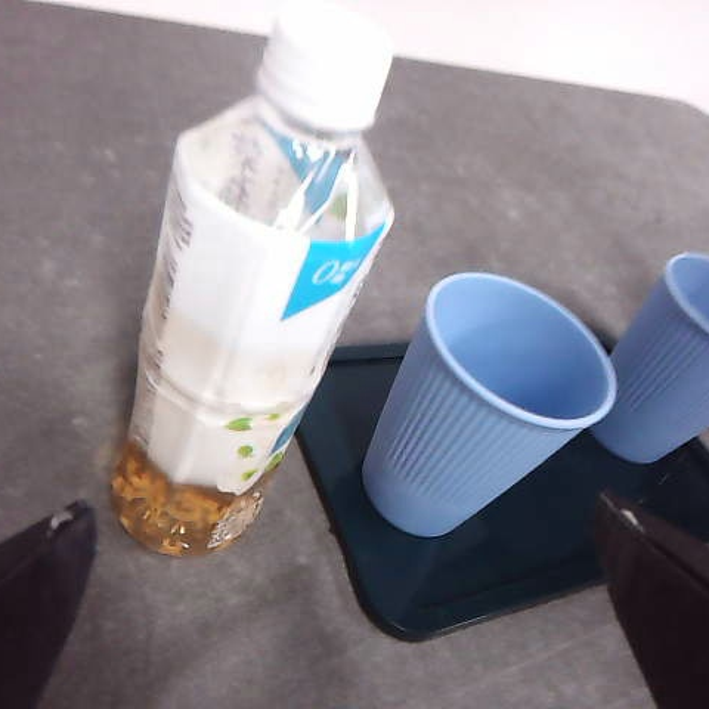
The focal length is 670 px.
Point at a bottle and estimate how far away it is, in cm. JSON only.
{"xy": [278, 217], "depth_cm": 16.6}
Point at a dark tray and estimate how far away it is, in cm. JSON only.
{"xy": [523, 553], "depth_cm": 33.0}
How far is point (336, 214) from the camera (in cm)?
17.2
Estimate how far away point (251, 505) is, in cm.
27.0
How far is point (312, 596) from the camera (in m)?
0.286
